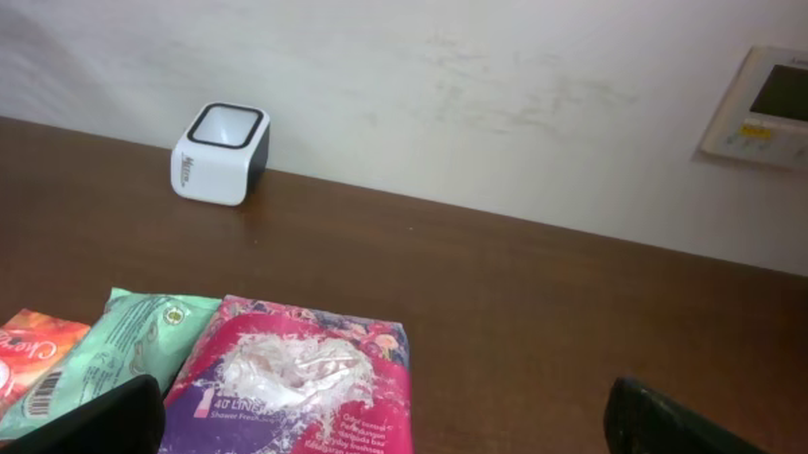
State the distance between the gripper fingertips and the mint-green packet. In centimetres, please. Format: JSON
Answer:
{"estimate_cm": 23.2}
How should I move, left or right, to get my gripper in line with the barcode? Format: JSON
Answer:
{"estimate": "left"}
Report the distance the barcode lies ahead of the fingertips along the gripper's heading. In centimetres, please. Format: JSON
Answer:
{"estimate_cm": 10.3}
